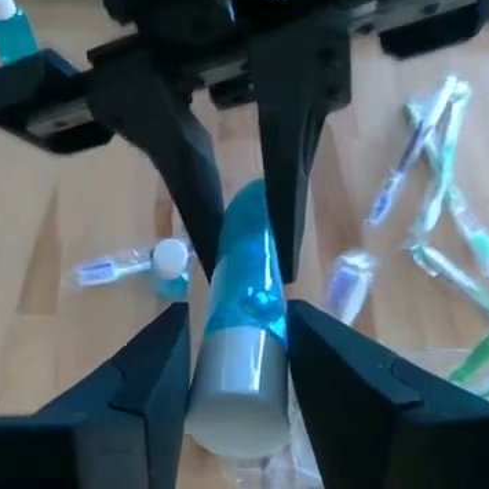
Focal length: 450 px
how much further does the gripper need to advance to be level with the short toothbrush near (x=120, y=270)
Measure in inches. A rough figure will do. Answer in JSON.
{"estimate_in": 10}
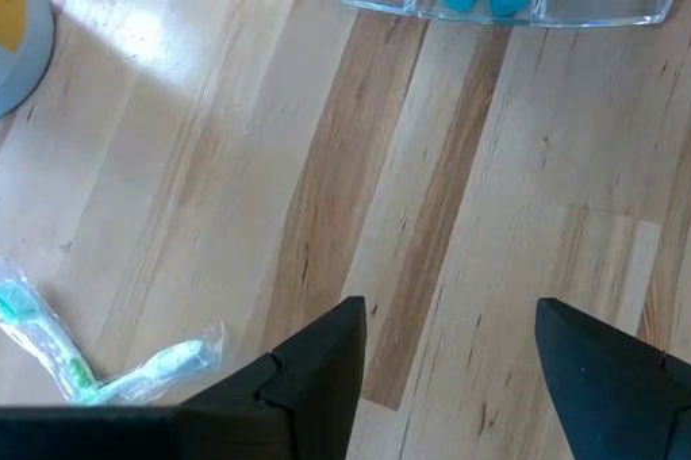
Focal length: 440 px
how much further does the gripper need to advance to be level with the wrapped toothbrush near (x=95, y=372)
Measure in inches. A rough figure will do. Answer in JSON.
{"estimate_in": 4}
